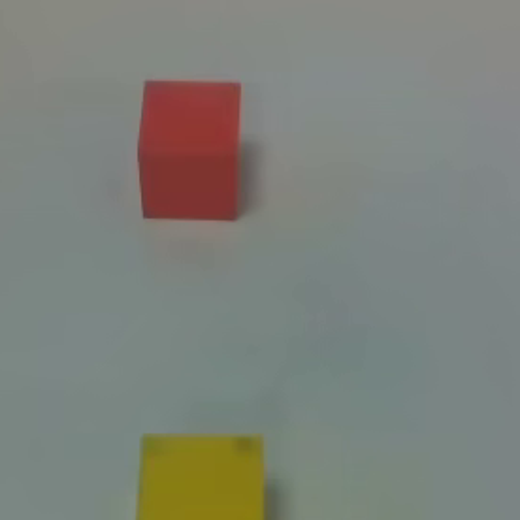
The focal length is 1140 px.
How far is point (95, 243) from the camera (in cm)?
47.5
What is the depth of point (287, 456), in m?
0.411
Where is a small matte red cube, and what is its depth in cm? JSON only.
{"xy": [191, 119], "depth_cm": 45.6}
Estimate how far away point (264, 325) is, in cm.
44.8
